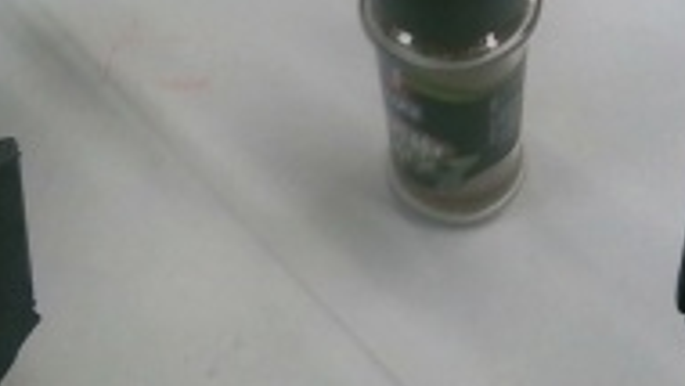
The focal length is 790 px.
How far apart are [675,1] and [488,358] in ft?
0.475

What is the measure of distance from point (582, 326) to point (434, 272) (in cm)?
4.2

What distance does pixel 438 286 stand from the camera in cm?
23.1

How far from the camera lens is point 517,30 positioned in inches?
6.93

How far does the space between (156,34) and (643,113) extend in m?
0.177

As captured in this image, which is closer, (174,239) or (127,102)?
(174,239)

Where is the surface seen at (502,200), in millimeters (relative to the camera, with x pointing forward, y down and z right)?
(236, 2, 47)

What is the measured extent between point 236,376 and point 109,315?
0.046m

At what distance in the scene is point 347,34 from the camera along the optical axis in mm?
286

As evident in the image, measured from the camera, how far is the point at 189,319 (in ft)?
0.770

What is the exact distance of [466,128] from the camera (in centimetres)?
19.8

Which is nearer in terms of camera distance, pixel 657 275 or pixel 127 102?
pixel 657 275

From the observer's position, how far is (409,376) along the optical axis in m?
0.218

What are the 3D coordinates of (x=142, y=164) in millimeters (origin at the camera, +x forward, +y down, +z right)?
(267, -10, -69)

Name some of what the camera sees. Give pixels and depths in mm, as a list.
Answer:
- jar (448,63): 176 mm

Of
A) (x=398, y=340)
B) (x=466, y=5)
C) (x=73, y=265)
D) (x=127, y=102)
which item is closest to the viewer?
(x=466, y=5)

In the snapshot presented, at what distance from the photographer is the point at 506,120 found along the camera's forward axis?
20.3cm

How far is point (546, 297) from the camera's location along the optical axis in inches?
8.88
